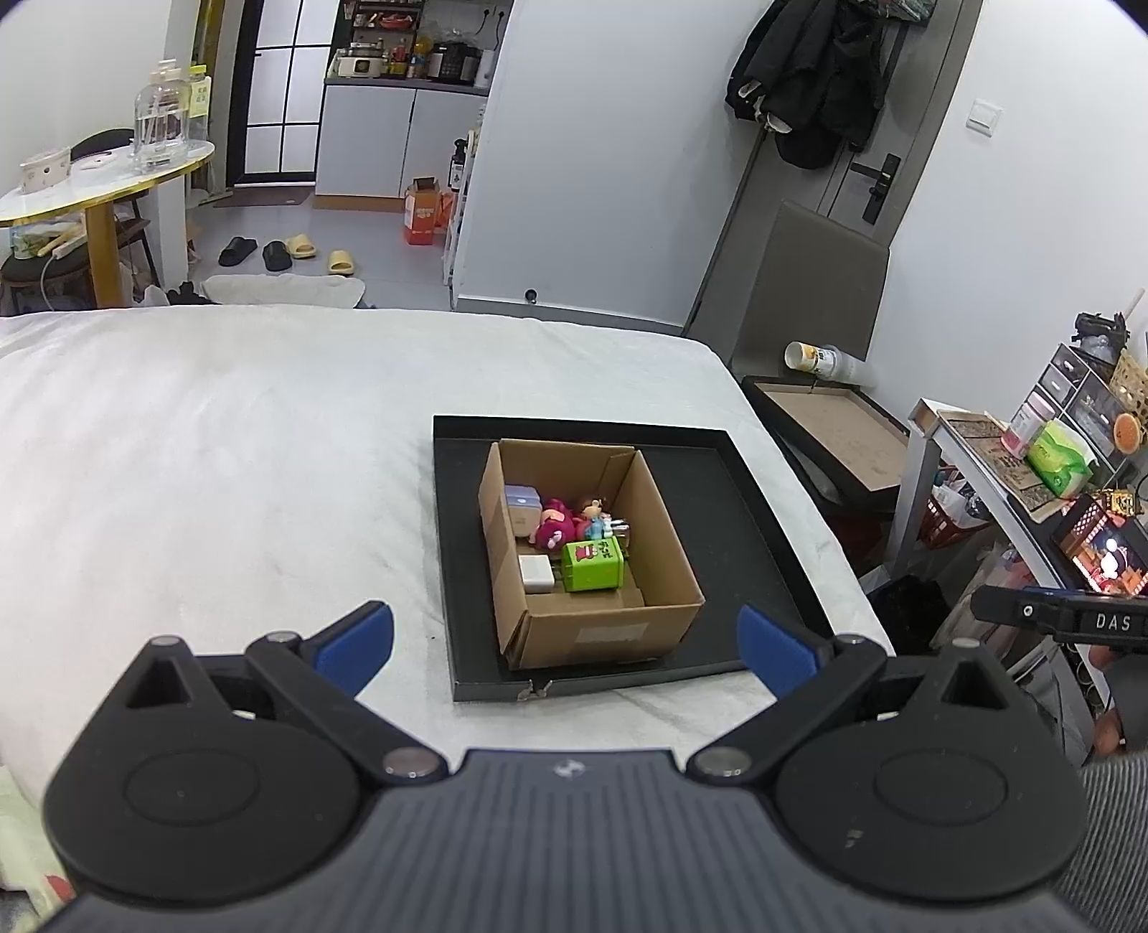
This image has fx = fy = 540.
In a largest-first ranking, would it be wrong to place the green cube at (592, 565) ahead of the black tray at (739, 552)?
Answer:
yes
Which item needs only a narrow doorway for the arm to carry it through, the green cube at (592, 565) or the black tray at (739, 552)?
Answer:
the green cube
